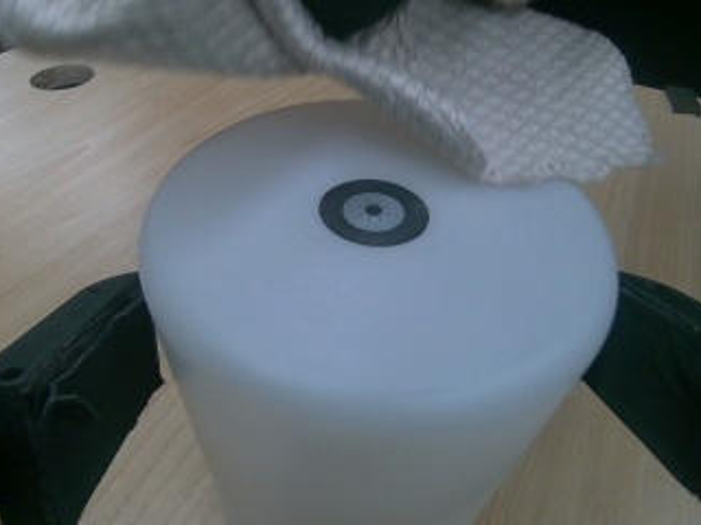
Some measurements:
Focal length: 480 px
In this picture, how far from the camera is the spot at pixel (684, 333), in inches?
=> 2.8 in.
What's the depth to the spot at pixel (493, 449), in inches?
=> 2.7 in.
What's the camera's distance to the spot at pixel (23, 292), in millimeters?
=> 215 mm.
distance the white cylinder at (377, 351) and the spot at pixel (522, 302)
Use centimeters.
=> 2.2 cm.
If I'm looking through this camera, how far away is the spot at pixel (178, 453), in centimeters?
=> 17.0 cm.
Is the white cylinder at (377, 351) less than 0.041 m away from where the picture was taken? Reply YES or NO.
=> NO.
